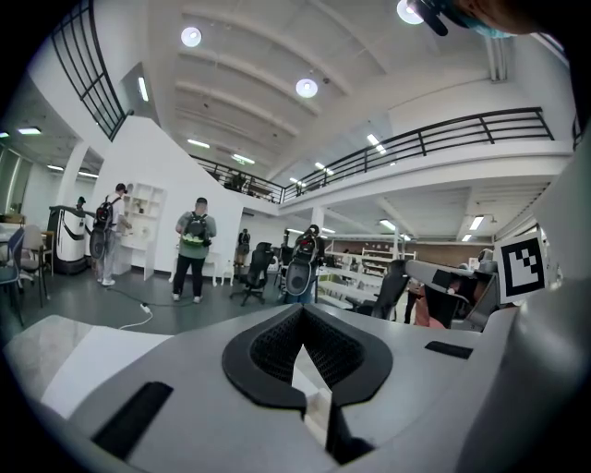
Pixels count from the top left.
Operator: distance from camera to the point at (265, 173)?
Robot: about 26.7 feet
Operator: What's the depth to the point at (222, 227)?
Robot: about 10.4 feet
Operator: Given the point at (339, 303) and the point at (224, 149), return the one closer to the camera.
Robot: the point at (339, 303)
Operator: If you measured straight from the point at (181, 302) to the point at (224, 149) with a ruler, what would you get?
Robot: about 24.4 feet
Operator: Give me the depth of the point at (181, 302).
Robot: about 5.5 feet
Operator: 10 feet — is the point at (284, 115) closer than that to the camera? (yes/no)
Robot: no
